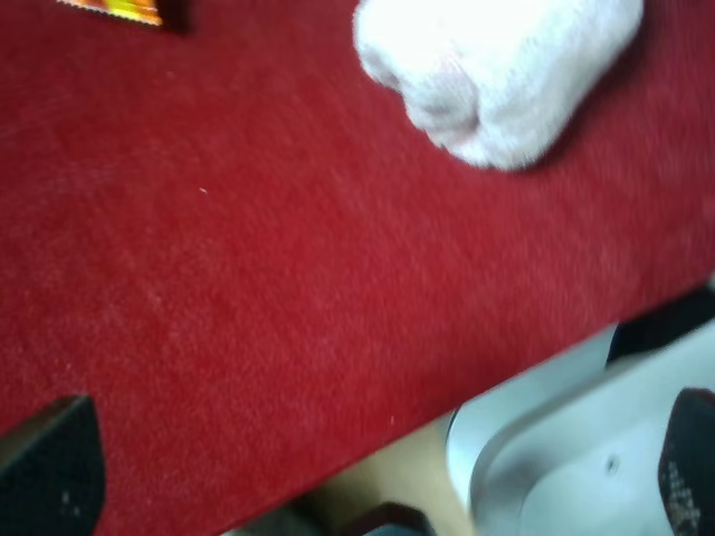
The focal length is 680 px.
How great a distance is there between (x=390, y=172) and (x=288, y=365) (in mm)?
96

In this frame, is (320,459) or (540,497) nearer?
(320,459)

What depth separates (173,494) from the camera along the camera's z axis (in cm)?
29.6

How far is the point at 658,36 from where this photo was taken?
0.967 feet

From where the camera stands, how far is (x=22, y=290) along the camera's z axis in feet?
0.98

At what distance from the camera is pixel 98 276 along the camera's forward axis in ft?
0.97

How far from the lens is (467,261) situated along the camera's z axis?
0.30m

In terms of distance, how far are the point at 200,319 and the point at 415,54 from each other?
14.7 centimetres

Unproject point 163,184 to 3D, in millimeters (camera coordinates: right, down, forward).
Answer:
(-87, -38, 297)

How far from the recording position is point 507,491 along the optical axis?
0.46 m

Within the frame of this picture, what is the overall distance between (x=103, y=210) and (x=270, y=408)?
11.3 cm

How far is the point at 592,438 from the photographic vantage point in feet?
1.51

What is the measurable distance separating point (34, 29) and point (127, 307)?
0.13 m

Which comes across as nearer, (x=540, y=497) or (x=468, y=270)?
(x=468, y=270)

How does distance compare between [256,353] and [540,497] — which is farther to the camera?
[540,497]

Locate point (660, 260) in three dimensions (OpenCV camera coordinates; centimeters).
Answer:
(12.8, -0.5, 29.5)

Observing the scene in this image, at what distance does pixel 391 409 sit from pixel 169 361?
3.90 inches

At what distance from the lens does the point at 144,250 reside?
297 mm

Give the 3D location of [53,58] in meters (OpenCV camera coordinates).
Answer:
(-0.135, -0.093, 0.297)

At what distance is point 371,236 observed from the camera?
11.66 inches

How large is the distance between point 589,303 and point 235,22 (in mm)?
196
